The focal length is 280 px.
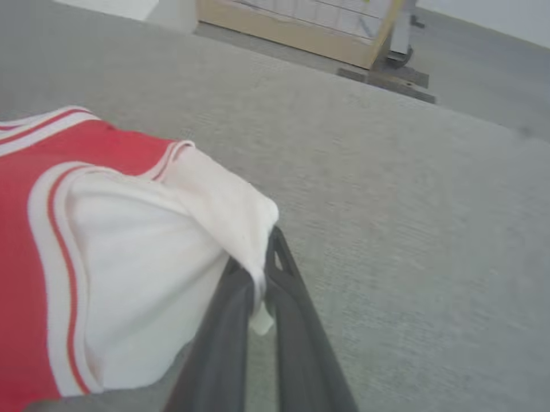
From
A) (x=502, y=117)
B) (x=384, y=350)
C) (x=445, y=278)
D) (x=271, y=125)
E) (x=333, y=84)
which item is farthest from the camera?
(x=502, y=117)

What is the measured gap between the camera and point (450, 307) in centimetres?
16.7

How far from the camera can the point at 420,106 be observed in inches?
9.38

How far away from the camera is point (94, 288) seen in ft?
0.402

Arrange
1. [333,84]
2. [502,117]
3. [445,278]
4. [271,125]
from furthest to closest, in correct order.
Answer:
1. [502,117]
2. [333,84]
3. [271,125]
4. [445,278]

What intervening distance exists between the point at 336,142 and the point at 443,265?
0.102 meters

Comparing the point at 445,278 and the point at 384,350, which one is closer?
the point at 384,350

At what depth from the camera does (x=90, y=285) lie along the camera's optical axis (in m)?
0.123

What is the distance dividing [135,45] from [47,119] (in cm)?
10.0

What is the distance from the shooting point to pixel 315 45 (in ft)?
2.315

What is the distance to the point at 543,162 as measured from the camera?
9.12 inches

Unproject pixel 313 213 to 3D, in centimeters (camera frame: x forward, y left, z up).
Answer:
(17.7, -2.4, -0.5)

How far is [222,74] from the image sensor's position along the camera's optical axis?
8.51 inches

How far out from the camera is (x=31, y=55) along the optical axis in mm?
196

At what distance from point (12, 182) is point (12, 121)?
0.232 ft

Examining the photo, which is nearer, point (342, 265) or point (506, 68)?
point (342, 265)

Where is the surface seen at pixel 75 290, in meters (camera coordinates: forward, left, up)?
(0.121, 0.091, -0.039)

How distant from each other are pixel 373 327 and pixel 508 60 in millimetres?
959

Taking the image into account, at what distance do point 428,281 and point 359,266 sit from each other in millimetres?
41

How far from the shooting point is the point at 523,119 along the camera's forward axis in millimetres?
740

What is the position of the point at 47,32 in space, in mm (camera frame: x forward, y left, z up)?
(209, 184, 142)

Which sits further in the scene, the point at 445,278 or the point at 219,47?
the point at 219,47

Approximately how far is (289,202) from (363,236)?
0.049 m
